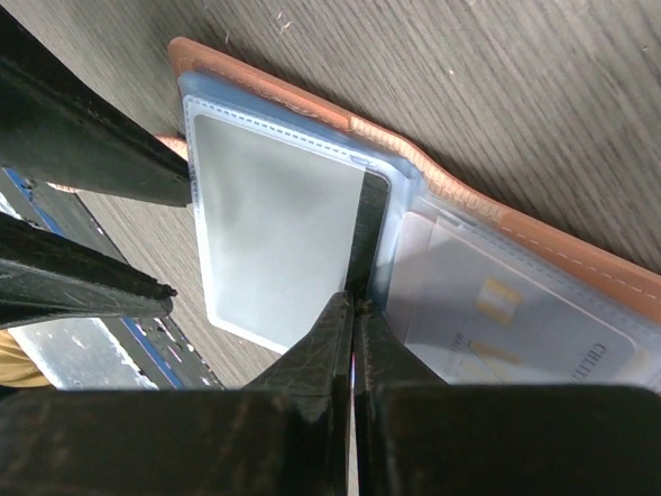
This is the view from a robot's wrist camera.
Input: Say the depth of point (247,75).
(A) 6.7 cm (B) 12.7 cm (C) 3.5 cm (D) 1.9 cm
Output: B
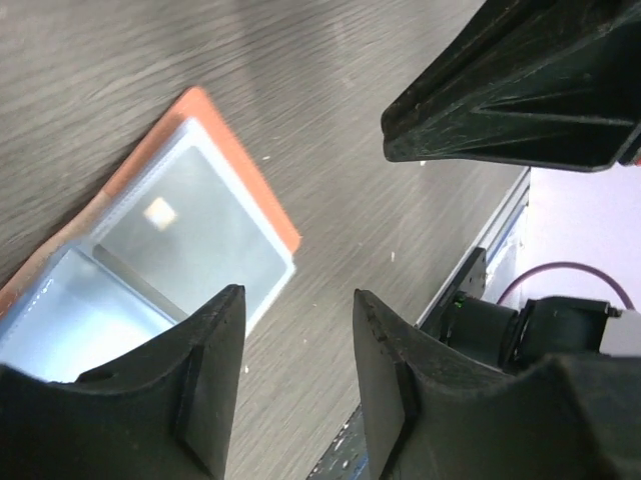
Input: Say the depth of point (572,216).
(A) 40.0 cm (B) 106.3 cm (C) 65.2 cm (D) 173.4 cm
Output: C
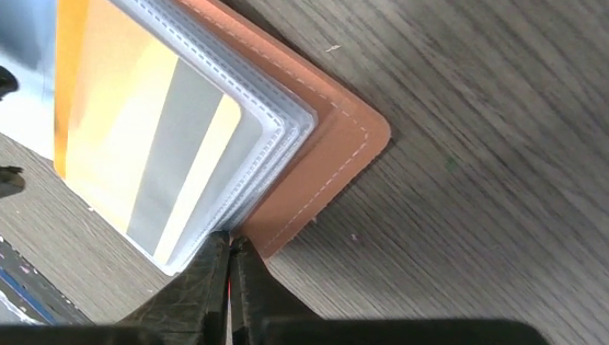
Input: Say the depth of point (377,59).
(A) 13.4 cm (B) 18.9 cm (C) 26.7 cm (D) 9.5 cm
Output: D
